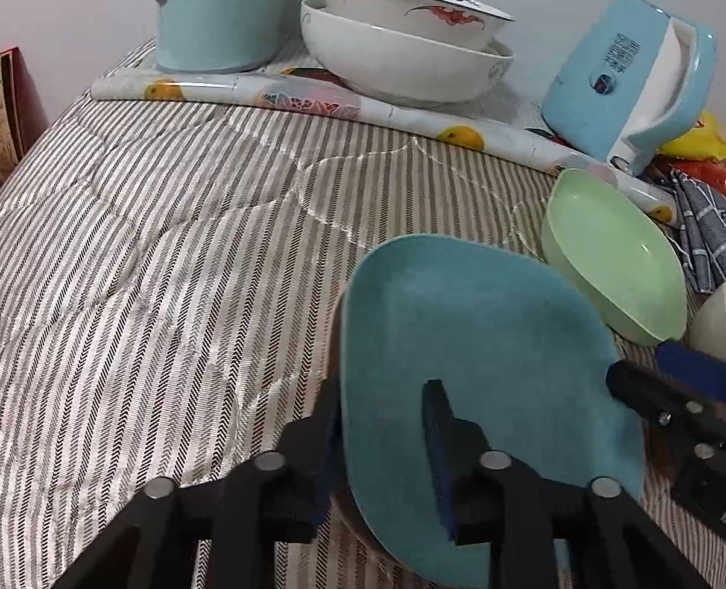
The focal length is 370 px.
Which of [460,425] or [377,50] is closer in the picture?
[460,425]

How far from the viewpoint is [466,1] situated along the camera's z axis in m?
0.285

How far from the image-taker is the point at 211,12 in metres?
0.224

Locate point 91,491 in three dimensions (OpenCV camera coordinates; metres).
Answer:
(-0.118, 0.084, 0.110)

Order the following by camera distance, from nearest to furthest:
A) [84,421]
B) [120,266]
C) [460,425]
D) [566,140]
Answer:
[460,425]
[84,421]
[120,266]
[566,140]

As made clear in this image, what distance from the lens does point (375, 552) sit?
0.409ft

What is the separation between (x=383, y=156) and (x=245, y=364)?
0.172m

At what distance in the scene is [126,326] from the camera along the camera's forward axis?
15.4 centimetres

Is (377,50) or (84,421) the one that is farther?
(377,50)

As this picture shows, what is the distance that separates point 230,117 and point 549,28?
38.1cm

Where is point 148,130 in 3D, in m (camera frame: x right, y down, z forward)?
(-0.164, -0.124, 0.226)

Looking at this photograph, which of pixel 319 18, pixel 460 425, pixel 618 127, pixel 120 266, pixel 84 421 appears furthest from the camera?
pixel 618 127

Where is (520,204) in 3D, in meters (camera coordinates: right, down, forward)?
(0.118, -0.068, 0.256)

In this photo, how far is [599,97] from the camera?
0.271 m

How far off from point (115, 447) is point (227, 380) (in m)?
0.063

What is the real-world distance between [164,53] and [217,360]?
0.963ft

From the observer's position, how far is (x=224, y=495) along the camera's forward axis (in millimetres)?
66

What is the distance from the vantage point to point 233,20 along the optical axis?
23.8 cm

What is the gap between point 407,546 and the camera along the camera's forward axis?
97mm

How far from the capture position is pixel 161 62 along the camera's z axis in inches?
10.28

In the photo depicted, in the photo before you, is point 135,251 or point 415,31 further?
point 415,31

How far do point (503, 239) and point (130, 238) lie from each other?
0.232m

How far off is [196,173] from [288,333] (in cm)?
12.7
